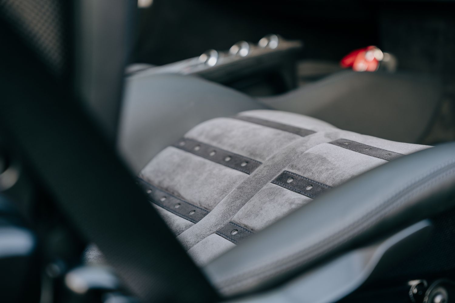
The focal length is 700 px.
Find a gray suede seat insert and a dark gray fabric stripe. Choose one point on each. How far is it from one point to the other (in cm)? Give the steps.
Gray suede seat insert: at (254, 173), depth ≈ 91.6 cm
Dark gray fabric stripe: at (219, 155), depth ≈ 98.5 cm
Difference across the image ≈ 5.2 cm
Depth difference = 98.5 - 91.6 = 6.9 cm
Distance = √(difference across the image² + depth difference²) = √(5.2² + 6.9²) = 8.6 cm
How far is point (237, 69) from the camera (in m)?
1.307
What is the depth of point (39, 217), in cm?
62.8
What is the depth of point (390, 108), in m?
1.185
